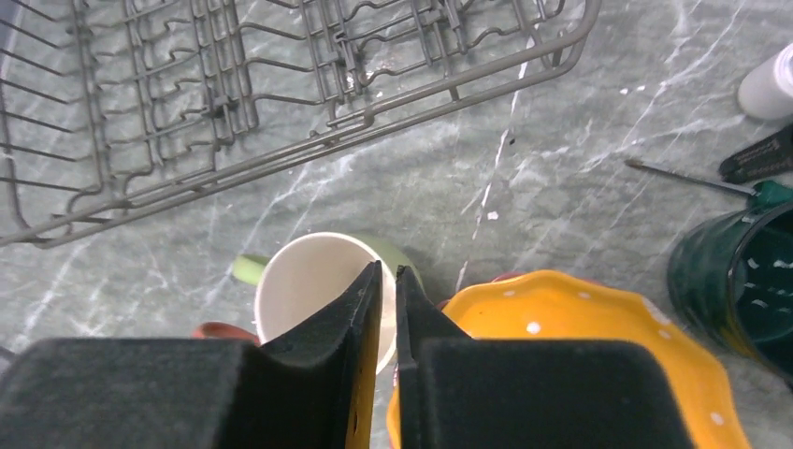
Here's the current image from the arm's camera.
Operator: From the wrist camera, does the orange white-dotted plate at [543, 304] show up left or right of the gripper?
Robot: Right.
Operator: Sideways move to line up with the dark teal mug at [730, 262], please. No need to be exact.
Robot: Right 15 cm.
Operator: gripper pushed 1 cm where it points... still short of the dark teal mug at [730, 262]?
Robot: Yes.
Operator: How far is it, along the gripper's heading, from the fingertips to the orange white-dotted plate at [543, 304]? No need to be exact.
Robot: 4 cm.
